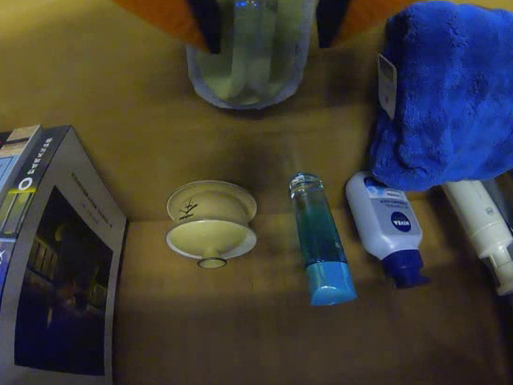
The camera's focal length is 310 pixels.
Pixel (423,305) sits 28.9 cm from the camera.
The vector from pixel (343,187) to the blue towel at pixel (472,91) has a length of 20.2 cm.
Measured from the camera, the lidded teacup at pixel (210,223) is 26.7 cm away.
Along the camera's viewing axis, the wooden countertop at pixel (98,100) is 21.5 cm out.
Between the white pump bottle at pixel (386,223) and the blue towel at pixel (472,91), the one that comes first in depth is the blue towel.
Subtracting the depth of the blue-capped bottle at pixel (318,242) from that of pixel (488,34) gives -14.3 cm.
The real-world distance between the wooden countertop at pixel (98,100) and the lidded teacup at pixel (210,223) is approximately 15.2 cm.
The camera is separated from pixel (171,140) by 26.3 cm.
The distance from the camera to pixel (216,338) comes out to 28.0 cm.
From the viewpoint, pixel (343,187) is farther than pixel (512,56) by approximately 21.2 cm.
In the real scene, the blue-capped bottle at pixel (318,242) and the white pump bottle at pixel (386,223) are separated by 6.9 cm, point to point.
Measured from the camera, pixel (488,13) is 11.7 cm away.
